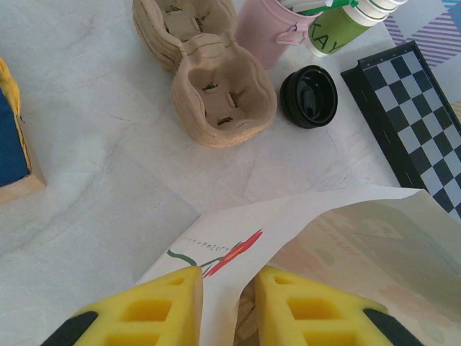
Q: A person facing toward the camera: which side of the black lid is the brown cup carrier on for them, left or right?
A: right
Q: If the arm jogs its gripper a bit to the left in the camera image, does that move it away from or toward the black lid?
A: away from
